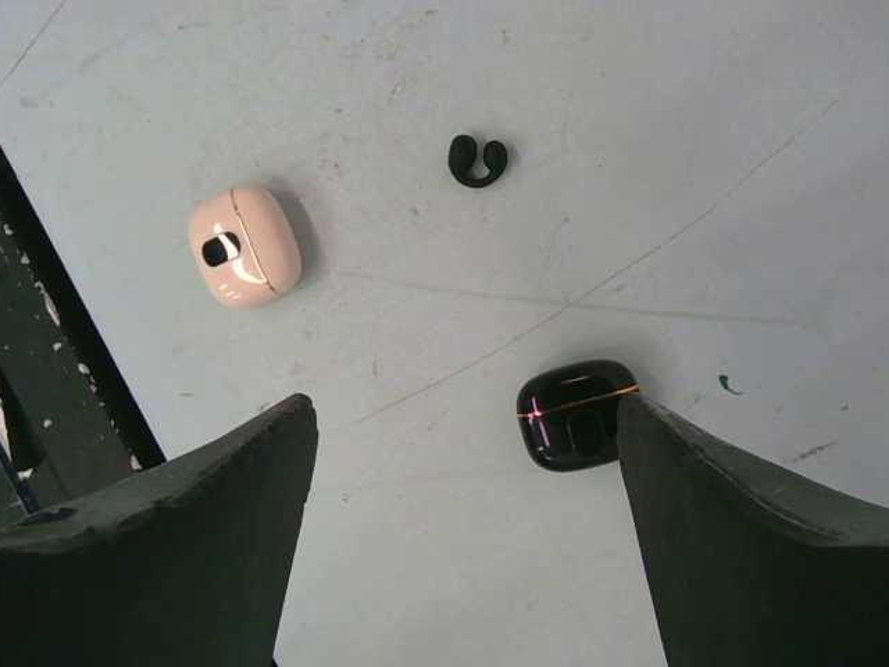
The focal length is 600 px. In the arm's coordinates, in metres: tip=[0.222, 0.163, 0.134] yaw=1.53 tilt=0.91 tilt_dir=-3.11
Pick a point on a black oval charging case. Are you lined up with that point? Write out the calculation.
Black oval charging case: pixel (570, 399)
Spot straight below the gripper: (493, 380)
Offset right in the picture ≈ 0.033 m
Offset up in the picture ≈ -0.008 m
Picture right, in the arm's axes = (cos(yaw), sin(yaw)) = (cos(1.53), sin(1.53)) = (0.041, 0.999)
Picture up, in the arm's axes = (-sin(yaw), cos(yaw)) = (-0.999, 0.041)
Move = offset right × picture right + offset up × picture up = 0.033 × (0.041, 0.999) + (-0.008) × (-0.999, 0.041) = (0.009, 0.033) m
New position = tip + move = (0.222, 0.163) + (0.009, 0.033) = (0.231, 0.196) m
Length of the move = √(0.009² + 0.033²) = 0.034 m
Lined up (within 0.02 m)? 0.034 ≥ 0.02, so no
